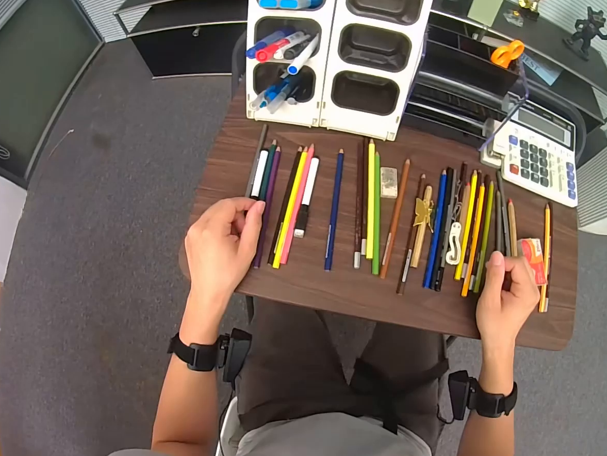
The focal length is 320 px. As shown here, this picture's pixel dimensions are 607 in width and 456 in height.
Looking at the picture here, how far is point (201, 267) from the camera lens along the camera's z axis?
1.104 feet

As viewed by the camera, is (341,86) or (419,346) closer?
(341,86)

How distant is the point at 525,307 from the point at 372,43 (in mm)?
409

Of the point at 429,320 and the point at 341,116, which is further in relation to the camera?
the point at 341,116

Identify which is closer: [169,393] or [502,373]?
[502,373]

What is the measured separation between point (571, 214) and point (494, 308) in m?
0.27

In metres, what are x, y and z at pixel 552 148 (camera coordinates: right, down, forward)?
(0.400, -0.150, 0.390)

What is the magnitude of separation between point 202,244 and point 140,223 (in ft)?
3.42

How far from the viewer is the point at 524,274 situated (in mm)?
286

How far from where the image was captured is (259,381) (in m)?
0.50

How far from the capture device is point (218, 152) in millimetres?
444

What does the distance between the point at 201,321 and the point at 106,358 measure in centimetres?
105.0

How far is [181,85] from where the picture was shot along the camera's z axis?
54.89 inches

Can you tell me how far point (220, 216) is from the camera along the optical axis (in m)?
0.33

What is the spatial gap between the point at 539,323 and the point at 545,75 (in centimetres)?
119.2

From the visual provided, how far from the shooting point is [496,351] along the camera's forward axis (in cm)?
30.2

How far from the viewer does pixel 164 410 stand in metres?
0.33

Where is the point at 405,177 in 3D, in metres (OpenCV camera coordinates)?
(0.135, -0.070, 0.407)

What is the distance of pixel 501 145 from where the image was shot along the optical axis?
389mm

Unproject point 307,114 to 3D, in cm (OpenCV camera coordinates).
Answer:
(0.4, -15.6, 41.6)

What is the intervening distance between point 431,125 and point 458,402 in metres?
0.40

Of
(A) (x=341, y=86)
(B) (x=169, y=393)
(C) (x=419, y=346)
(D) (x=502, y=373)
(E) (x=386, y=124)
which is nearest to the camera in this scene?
(D) (x=502, y=373)

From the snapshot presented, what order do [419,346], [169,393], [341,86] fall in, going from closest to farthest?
[169,393] → [341,86] → [419,346]
